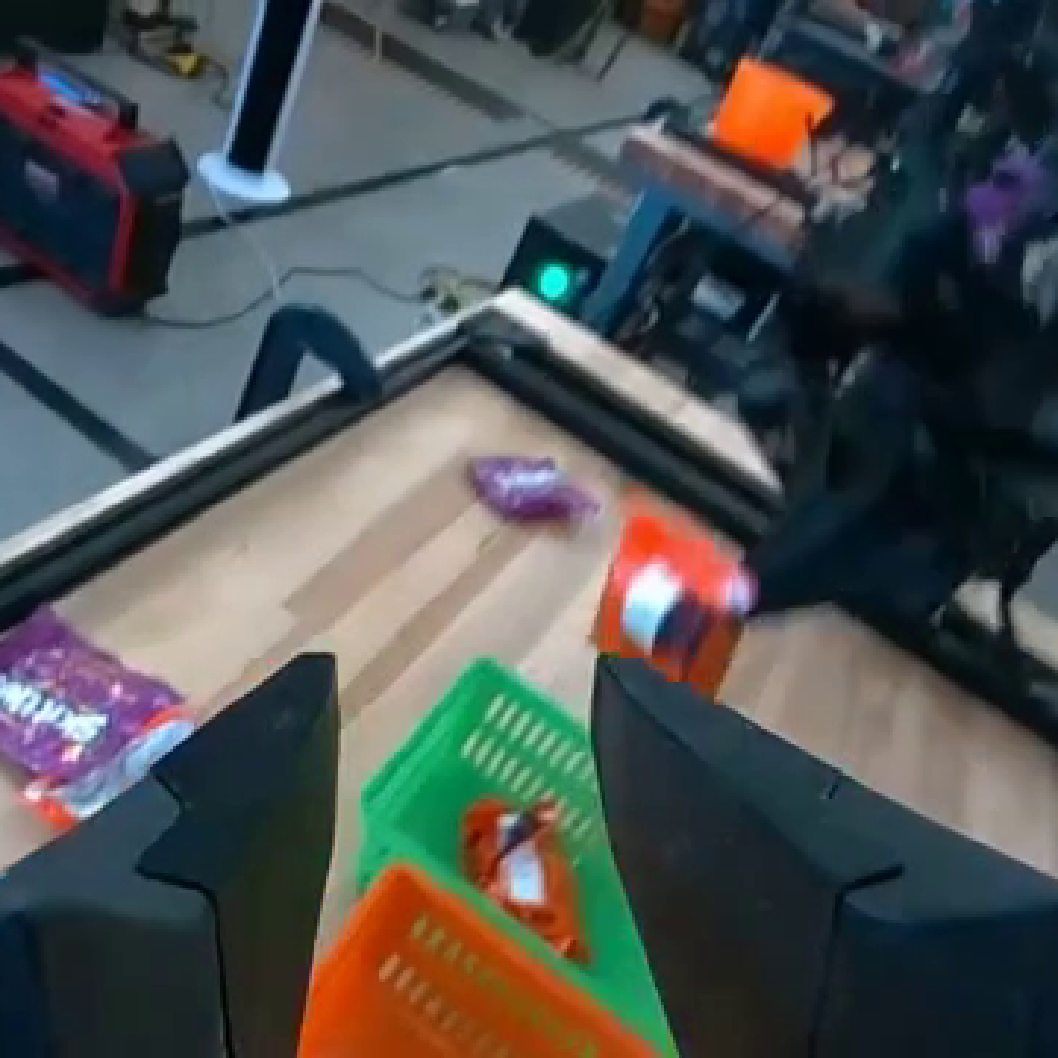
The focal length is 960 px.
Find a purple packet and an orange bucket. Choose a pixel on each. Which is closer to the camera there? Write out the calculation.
Purple packet: at (48, 700), depth ≈ 39.9 cm
Orange bucket: at (774, 107), depth ≈ 172.9 cm
Depths: 39.9 < 172.9
Closer: purple packet
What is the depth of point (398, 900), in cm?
33.9
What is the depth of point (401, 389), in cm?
68.3
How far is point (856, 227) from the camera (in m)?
0.31
